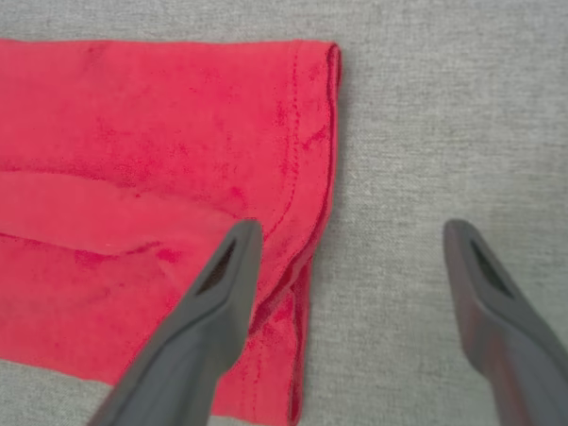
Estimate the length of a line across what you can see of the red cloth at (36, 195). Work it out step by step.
Actual size ~ 14.2 cm
Opposite edges: (31, 364), (41, 43)
Size in the image = sqrt((41 - 31)**2 + (364 - 43)**2) = 321 px
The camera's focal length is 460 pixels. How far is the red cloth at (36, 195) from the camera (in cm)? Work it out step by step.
Depth = focal length * actual size / size in the image = 460 * 14.2 / 321 = 20.3 cm
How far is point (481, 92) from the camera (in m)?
0.17
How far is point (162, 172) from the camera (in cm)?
18.6
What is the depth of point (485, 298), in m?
0.08
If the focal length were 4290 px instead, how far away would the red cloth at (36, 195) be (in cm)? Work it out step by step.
Depth = focal length * actual size / size in the image = 4290 * 14.2 / 321 = 189.8 cm
